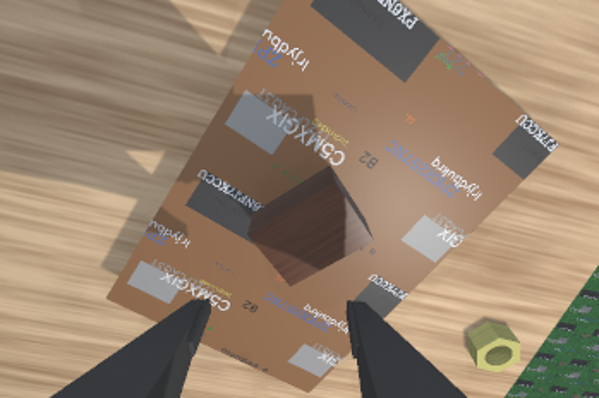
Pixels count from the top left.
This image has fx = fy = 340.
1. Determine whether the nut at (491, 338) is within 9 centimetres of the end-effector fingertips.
no
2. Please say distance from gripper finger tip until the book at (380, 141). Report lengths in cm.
Distance is 8.0 centimetres.
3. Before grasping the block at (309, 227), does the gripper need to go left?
no
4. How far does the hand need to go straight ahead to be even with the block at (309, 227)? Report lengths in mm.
Around 14 millimetres forward.
